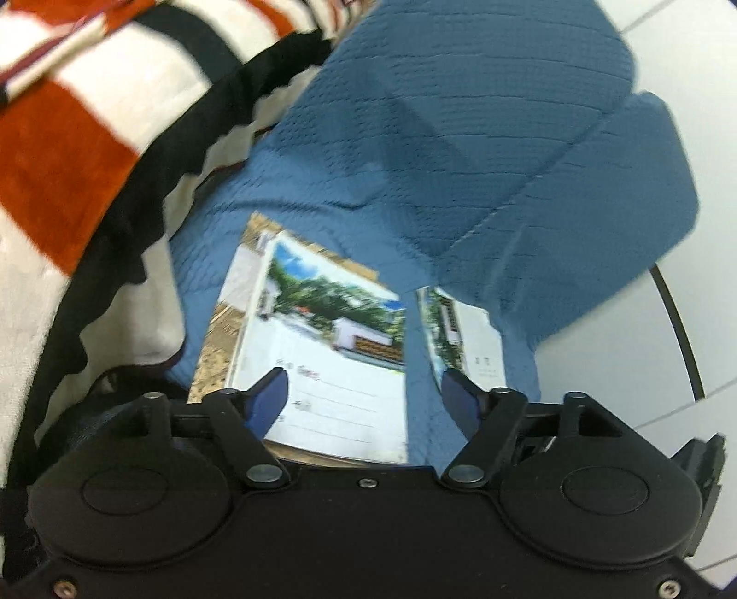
- Which lies at a shorter distance from the camera: the point at column 450, row 95 or the point at column 530, row 300? Answer in a sentence.
- Comparing how far the point at column 450, row 95 and the point at column 530, row 300 are from the camera, the nearer is the point at column 450, row 95.
- how much further back is the point at column 427, row 146 compared to the point at column 189, row 390
Use cm. Round it. Answer in a sentence.
- The range offset of the point at column 427, row 146 beyond the point at column 189, row 390 is 23 cm.
- From the camera's point of view, how much farther is the point at column 266, row 45 than the point at column 480, row 537, in cm? Round it. Answer in a sentence.
- The point at column 266, row 45 sits deeper in the scene than the point at column 480, row 537, by 29 cm.
- How far does the point at column 435, row 60 lie from the point of view of this shot, in cm? Round it. Answer in a sentence.
- Along the camera's viewing axis, the point at column 435, row 60 is 39 cm out.
